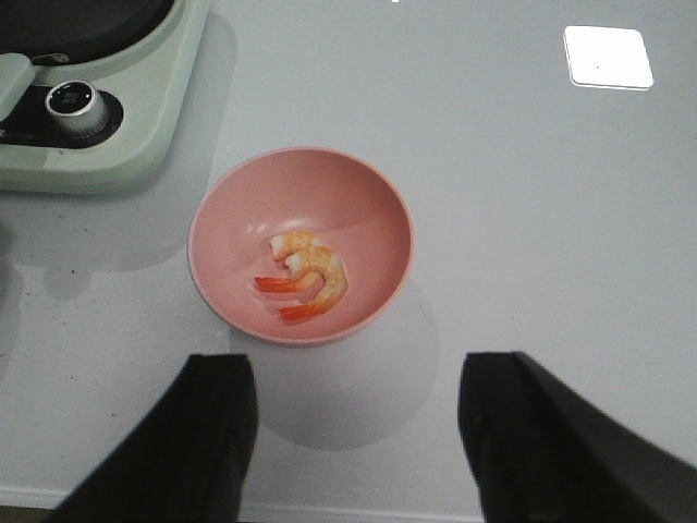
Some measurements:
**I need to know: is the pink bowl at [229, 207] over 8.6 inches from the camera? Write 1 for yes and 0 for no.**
1

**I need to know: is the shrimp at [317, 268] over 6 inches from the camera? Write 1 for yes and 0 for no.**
1

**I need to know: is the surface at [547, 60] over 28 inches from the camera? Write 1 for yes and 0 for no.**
0

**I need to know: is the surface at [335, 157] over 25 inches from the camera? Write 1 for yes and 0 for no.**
0

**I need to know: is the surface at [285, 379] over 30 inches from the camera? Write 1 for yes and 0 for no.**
0

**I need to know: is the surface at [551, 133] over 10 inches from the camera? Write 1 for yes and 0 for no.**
1

